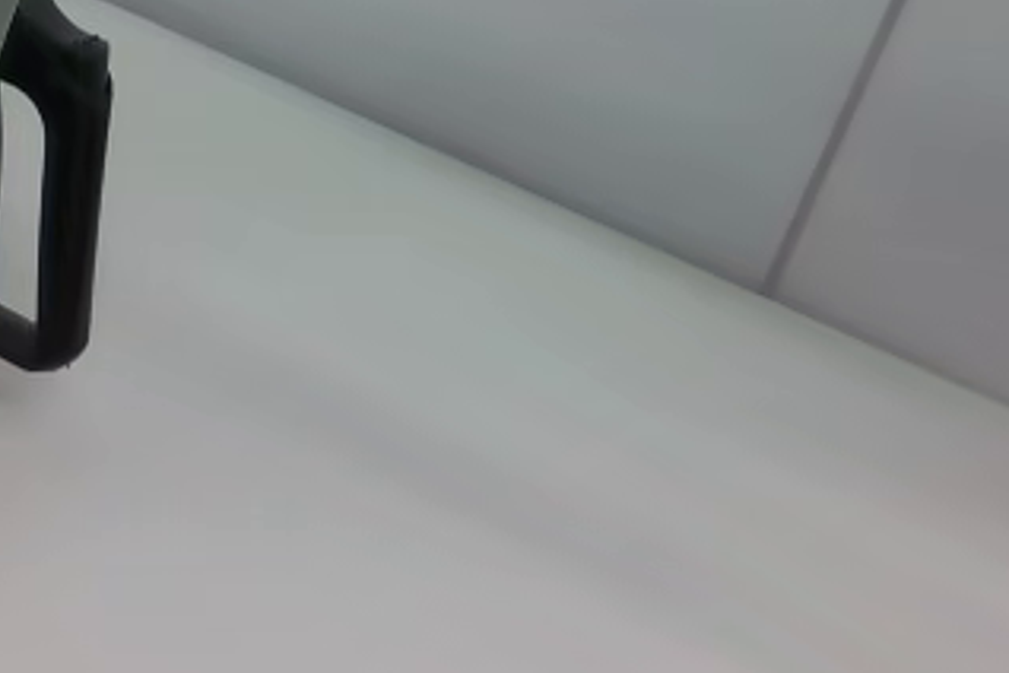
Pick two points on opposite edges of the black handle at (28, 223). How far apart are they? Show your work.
Physical size ≈ 9.8 cm
Opposite edges: (9, 360), (60, 9)
Apparent size = sqrt((60 - 9)^2 + (360 - 9)^2) = 355 px
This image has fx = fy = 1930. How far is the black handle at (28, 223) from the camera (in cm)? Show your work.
Depth = focal length * physical size / apparent size = 1930 * 9.8 / 355 = 53.3 cm
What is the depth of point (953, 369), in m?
0.888
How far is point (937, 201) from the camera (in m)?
0.882
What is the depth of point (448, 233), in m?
0.832
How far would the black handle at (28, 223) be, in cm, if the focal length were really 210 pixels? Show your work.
Depth = focal length * physical size / apparent size = 210 * 9.8 / 355 = 5.8 cm
